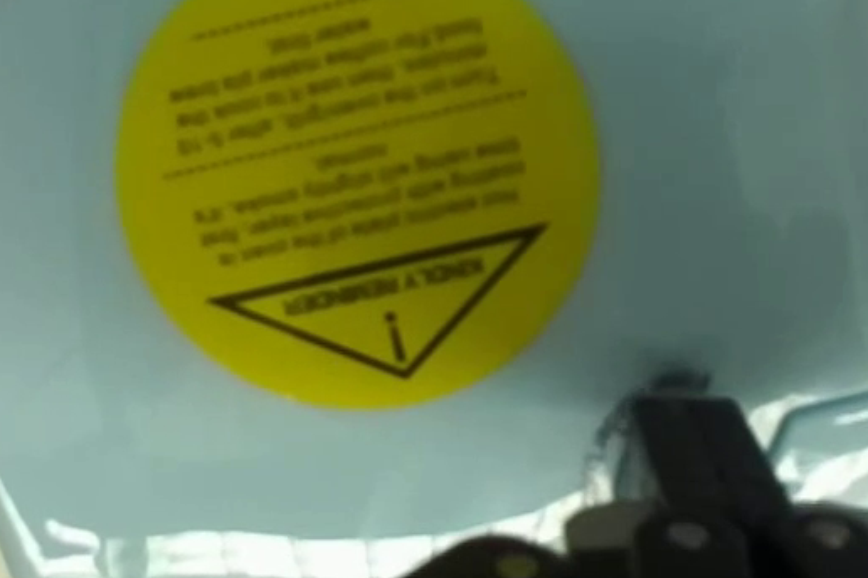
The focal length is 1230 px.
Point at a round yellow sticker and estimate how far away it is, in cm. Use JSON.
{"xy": [362, 170], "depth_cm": 16.5}
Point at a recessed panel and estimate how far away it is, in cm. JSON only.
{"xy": [852, 446], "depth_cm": 17.9}
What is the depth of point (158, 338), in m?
0.172
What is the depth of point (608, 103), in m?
0.162
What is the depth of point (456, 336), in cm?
17.2
